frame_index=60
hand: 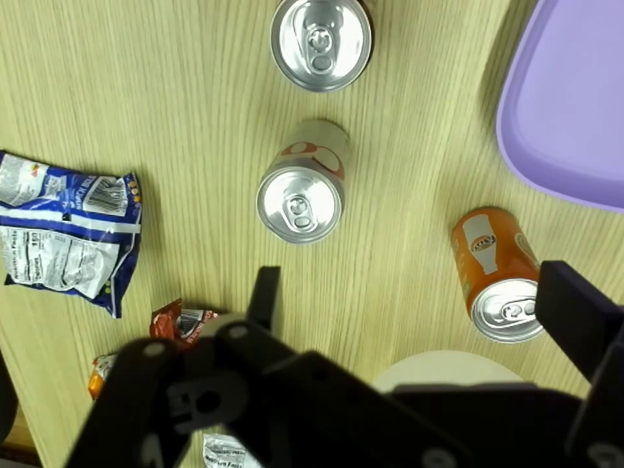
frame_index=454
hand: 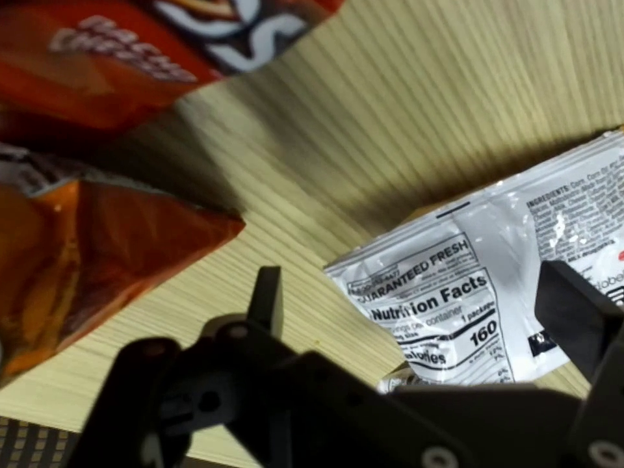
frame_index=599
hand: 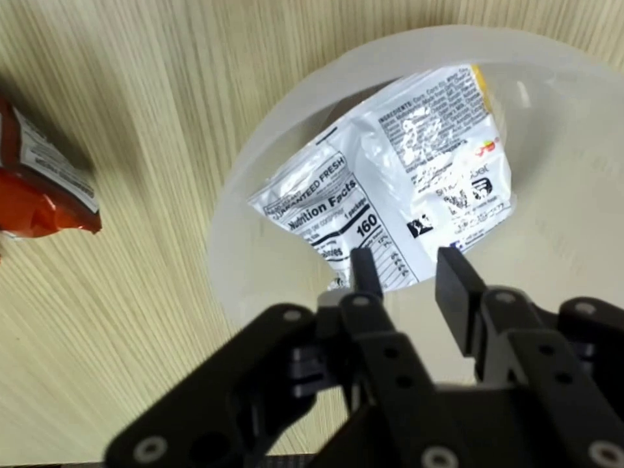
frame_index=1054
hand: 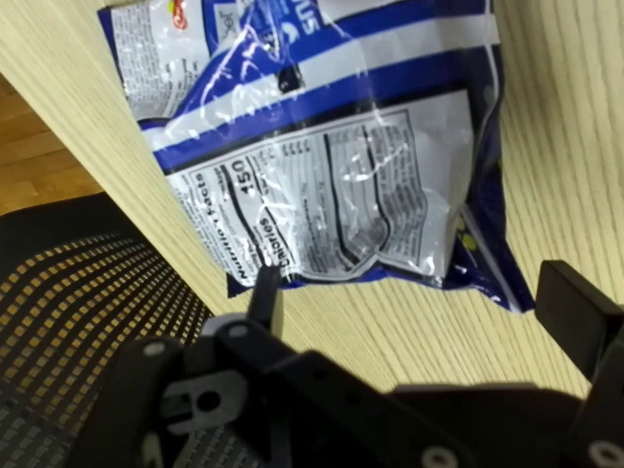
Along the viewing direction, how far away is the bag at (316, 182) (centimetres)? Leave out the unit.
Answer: 14.6
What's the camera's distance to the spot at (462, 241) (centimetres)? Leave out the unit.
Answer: 13.8
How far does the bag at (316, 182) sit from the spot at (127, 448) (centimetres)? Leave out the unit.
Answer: 9.0
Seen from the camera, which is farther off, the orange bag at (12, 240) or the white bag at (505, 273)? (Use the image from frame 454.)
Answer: white bag
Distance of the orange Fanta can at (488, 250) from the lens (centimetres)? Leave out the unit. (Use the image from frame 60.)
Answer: 33.6
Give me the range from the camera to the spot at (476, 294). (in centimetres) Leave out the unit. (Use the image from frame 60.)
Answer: 31.3
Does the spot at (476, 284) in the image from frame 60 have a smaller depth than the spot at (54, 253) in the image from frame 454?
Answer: no
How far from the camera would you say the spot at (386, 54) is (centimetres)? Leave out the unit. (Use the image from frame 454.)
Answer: 13.7
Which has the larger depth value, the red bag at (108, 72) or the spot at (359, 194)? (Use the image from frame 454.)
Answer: spot at (359, 194)
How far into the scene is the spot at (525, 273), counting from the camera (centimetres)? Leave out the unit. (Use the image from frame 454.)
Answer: 16.9
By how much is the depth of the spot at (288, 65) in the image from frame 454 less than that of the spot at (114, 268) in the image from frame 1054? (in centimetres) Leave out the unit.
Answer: 43.7
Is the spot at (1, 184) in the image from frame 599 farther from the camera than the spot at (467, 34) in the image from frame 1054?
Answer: yes
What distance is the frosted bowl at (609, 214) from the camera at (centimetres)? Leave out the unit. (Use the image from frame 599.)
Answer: 22.3
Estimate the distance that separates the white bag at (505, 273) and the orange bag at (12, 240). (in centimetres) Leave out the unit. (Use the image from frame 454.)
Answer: 14.7
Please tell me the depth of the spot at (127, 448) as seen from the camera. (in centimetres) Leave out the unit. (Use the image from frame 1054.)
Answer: 7.9
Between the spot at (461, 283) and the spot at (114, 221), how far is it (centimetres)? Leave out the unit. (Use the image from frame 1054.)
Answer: 54.3
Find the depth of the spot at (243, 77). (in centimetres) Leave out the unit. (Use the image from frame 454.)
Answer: 13.9
